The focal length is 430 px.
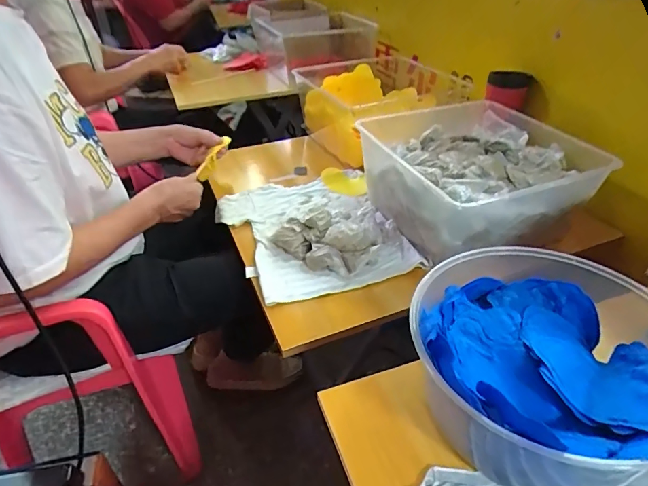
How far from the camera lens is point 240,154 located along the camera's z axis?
1054 millimetres

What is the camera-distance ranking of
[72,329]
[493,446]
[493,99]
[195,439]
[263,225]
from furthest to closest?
[195,439] → [493,99] → [263,225] → [72,329] → [493,446]

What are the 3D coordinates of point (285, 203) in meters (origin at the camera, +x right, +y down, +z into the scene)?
(-0.072, -0.074, 0.801)

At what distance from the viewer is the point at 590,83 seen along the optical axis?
90.0cm

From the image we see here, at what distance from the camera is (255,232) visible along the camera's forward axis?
73.1 centimetres

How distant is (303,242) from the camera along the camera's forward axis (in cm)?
66.7

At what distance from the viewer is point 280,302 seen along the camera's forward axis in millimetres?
593

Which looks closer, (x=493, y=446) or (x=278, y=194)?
(x=493, y=446)

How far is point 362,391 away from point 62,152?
49.1cm

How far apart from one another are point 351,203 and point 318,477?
0.558 meters

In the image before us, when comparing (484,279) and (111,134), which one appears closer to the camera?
(484,279)

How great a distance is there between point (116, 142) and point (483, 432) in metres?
0.808

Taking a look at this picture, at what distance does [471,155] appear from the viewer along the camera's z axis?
2.502 ft

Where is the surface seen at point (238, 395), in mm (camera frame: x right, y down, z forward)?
(-202, 362, 1020)

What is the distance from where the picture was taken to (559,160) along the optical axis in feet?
2.262

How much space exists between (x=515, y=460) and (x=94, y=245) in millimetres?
594

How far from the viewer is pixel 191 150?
2.902ft

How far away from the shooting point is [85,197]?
2.047 ft

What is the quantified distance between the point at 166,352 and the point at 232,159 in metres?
0.510

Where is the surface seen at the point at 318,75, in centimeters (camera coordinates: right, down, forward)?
(-1.3, -41.7, 106.9)

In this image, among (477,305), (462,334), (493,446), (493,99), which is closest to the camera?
(493,446)

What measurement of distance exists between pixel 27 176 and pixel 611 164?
759mm

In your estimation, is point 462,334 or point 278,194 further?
point 278,194
